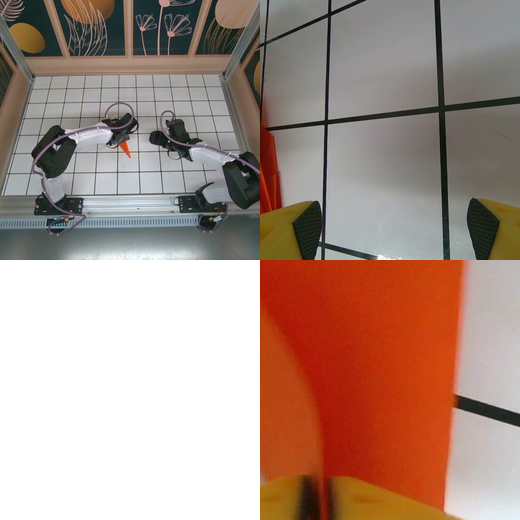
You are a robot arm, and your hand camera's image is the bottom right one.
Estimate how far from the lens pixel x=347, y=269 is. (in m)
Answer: approx. 0.096 metres
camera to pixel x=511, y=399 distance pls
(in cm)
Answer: approx. 13.6 centimetres
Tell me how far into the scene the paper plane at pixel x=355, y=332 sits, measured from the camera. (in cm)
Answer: approx. 9.7 centimetres
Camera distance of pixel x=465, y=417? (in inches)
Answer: approx. 5.2 inches
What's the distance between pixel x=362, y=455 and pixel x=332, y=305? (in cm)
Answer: approx. 3.7 centimetres
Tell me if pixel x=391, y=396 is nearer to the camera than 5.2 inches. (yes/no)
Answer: yes
